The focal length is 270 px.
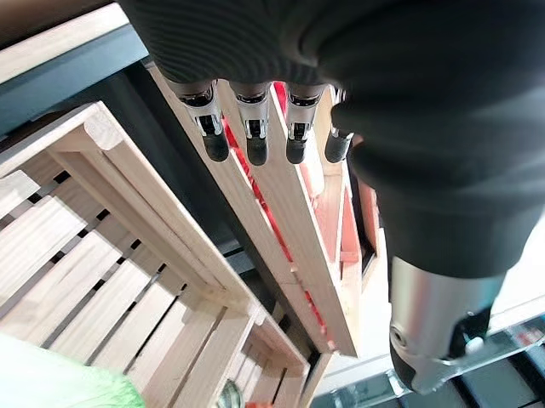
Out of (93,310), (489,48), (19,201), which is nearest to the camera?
(489,48)

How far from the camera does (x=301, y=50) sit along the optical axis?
6.2 centimetres

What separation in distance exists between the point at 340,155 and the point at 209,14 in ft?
0.434

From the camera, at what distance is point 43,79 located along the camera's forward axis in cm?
21.5

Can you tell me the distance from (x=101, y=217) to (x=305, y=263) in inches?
14.31

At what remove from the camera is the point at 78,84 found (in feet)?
0.776

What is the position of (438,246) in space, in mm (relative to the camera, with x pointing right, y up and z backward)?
(39, -6, -66)

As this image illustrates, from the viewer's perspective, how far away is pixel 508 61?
4.2cm

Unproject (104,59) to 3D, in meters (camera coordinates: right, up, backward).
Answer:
(-0.158, 0.148, -0.244)

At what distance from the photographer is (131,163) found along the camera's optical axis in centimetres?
35.9

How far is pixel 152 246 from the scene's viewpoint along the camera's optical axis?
0.487 m

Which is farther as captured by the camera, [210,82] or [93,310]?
[93,310]

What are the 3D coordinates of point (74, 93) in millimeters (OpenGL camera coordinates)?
(-180, 113, -237)

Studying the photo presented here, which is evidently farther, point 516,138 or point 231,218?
point 231,218

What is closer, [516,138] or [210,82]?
[516,138]

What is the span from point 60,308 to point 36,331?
3.7 cm

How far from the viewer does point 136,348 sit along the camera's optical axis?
484mm

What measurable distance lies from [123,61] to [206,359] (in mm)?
486

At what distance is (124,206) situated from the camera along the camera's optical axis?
43.4cm

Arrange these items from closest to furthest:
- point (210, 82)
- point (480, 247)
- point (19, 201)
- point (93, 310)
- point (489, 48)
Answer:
point (489, 48) → point (480, 247) → point (210, 82) → point (19, 201) → point (93, 310)

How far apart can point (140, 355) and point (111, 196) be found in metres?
0.296

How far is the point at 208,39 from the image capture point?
0.224 ft

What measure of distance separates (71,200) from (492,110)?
0.464m
